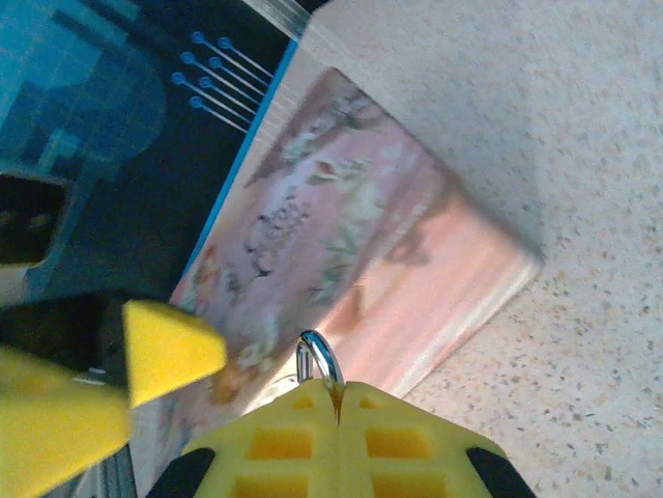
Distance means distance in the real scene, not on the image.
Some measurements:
direct distance pixel (614, 387)–pixel (47, 29): 73.8 cm
range to pixel (131, 479): 50.0 cm
pixel (579, 418) range from camera: 16.0 cm
